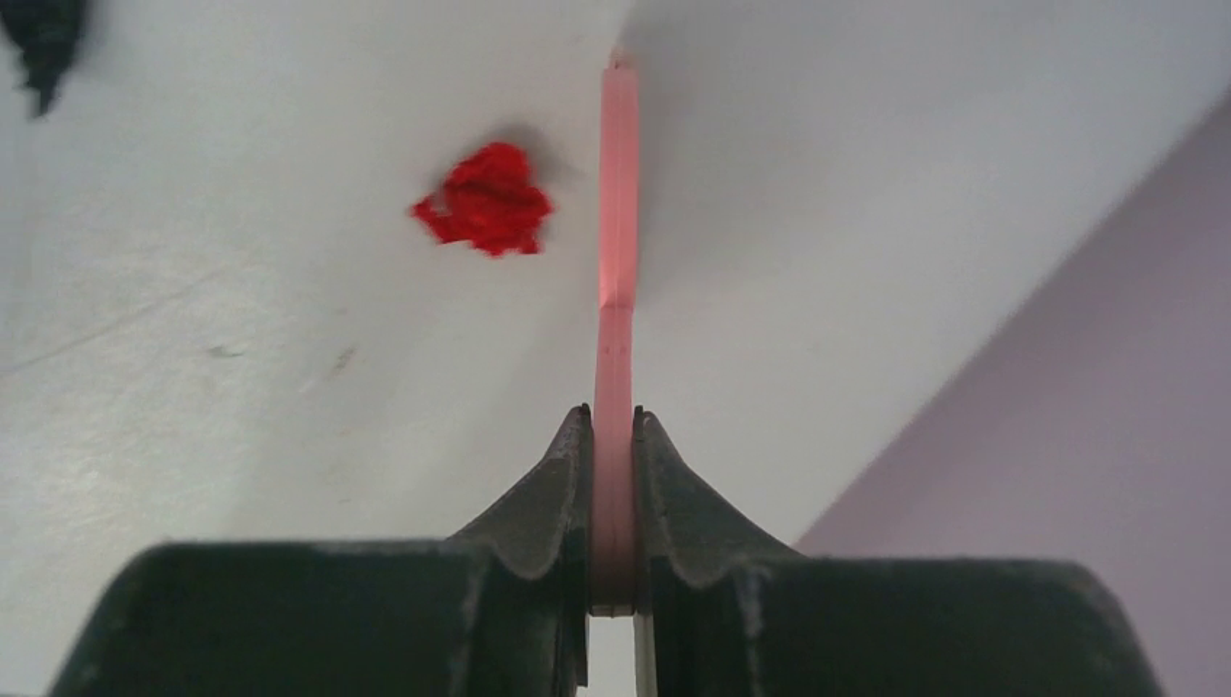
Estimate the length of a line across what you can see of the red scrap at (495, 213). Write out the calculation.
True size ≈ 4.6 cm
Edge pixels: (453, 168), (532, 253)
Apparent size = √((532 − 453)² + (253 − 168)²) = 116 px
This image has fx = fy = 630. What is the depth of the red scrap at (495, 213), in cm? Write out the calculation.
Depth = focal length × true size / apparent size = 630 × 4.6 / 116 = 25.0 cm
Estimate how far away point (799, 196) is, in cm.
29.1
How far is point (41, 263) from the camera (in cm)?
22.7
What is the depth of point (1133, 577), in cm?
31.0
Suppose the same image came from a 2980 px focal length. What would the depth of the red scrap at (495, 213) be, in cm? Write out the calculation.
Depth = focal length × true size / apparent size = 2980 × 4.6 / 116 = 118.2 cm
